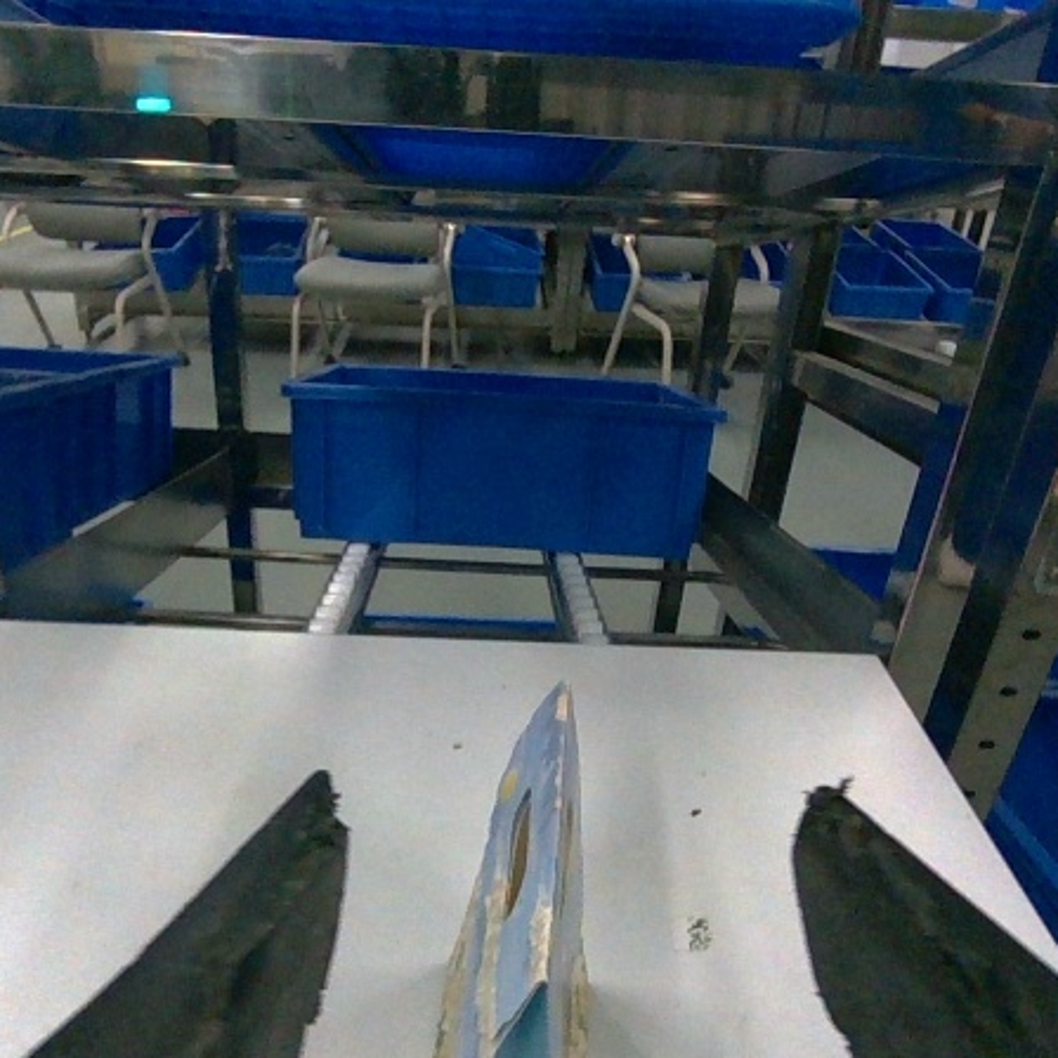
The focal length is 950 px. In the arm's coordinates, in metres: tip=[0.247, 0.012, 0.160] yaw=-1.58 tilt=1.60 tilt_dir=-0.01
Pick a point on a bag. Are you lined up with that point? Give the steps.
Bag: at (518, 948)
Spot straight below the gripper: below the image
Error right in the image ~ 0.002 m
Error up in the image ~ 0.087 m
Image right, in the arm's axes = (cos(yaw), sin(yaw)) = (cos(-1.58), sin(-1.58)) = (-0.009, -1.000)
Image up, in the arm's axes = (-sin(yaw), cos(yaw)) = (1.000, -0.009)
Move = error right * image right + error up * image up = 0.002 * (-0.009, -1.000) + 0.087 * (1.000, -0.009) = (0.087, -0.003) m
Target = tip + move = (0.247, 0.012) + (0.087, -0.003) = (0.334, 0.009) m
Distance to move = sqrt(0.087**2 + (-0.003)**2) = 0.087 m
Lined up (within 0.02 m)? 0.087 >= 0.02, so no
